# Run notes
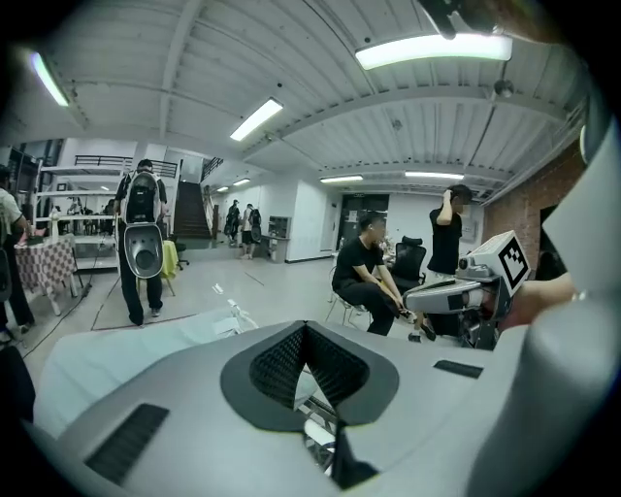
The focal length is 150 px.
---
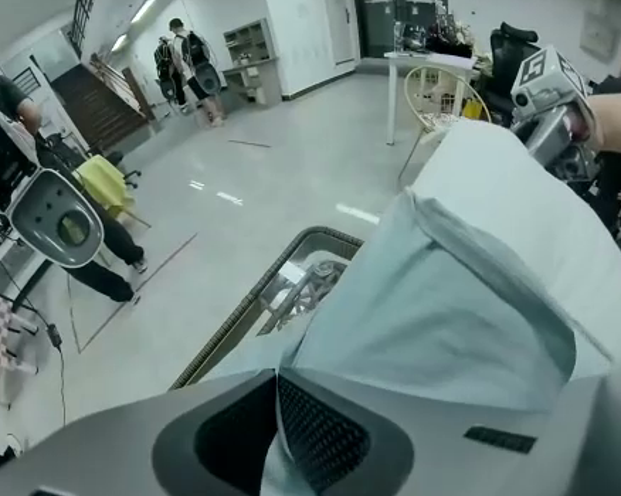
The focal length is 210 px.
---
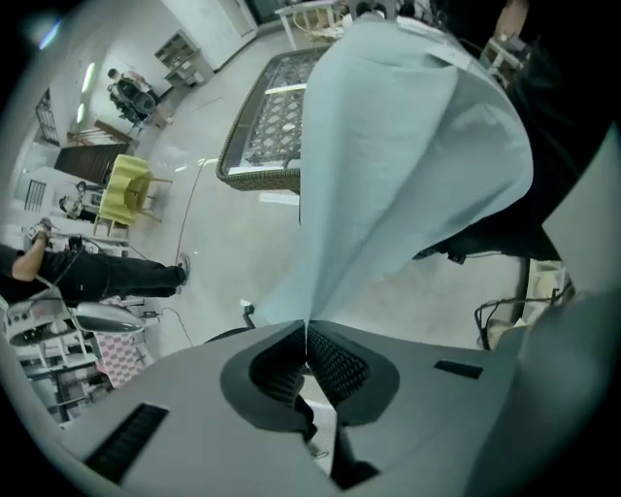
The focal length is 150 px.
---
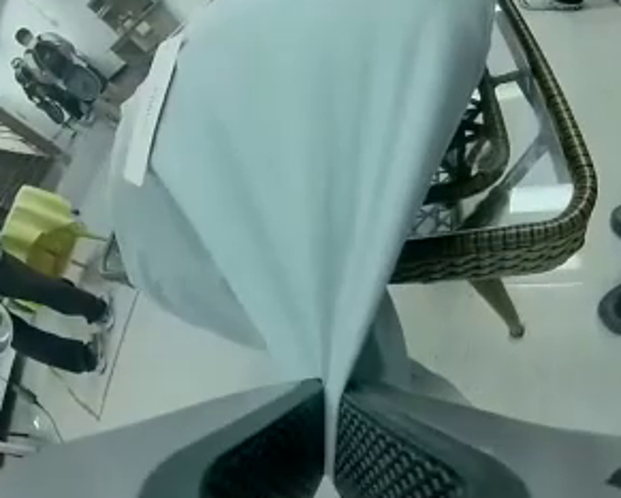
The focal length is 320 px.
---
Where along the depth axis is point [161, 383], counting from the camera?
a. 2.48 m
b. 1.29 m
b
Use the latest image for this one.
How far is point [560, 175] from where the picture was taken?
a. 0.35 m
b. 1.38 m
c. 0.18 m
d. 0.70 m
c
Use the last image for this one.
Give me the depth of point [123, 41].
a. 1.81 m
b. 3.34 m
b
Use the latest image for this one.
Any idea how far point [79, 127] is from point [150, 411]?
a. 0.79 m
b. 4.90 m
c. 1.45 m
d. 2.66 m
b
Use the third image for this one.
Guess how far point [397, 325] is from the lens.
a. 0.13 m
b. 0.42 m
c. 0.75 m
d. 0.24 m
c
